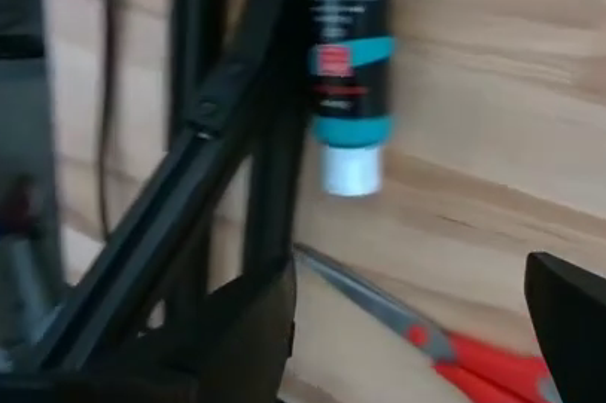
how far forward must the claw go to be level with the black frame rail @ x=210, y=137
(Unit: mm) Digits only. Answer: 98
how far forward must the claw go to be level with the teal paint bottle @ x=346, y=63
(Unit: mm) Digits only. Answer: 125
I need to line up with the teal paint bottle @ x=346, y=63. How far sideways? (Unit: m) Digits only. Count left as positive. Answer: 0.021
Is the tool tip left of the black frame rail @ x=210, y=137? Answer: Nope.
